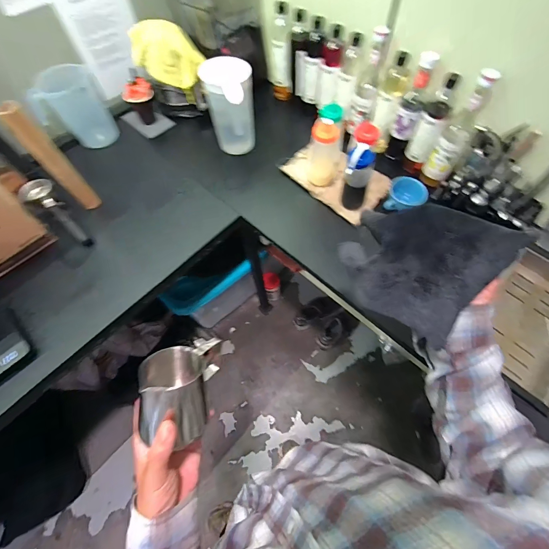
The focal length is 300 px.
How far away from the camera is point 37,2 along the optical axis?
783 mm

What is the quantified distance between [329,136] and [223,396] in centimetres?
131.3

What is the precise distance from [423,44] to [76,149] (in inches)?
41.79

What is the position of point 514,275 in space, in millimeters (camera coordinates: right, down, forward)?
(634, 0, 765)

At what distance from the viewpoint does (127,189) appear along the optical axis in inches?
36.38

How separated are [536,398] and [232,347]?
128.3 cm

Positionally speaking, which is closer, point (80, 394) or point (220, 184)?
point (220, 184)

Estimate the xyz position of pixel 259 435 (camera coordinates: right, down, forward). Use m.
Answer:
(-0.065, 0.745, 1.458)

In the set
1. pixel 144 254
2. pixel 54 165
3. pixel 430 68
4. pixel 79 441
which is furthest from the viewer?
pixel 79 441

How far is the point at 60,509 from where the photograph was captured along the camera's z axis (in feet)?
4.46

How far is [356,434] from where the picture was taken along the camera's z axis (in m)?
1.41

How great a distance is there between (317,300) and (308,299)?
0.440 feet

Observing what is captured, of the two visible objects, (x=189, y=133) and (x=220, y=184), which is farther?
(x=189, y=133)

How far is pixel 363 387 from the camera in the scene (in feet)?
5.00

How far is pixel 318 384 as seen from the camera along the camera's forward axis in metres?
1.54

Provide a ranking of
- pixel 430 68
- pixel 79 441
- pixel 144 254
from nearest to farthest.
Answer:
pixel 430 68 < pixel 144 254 < pixel 79 441

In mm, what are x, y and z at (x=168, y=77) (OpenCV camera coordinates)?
(-325, -613, 918)

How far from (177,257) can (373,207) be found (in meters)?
0.59

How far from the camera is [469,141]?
70.6 centimetres

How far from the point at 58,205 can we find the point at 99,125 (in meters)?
0.32

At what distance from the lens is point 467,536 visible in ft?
0.68

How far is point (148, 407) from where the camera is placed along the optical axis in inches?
12.80
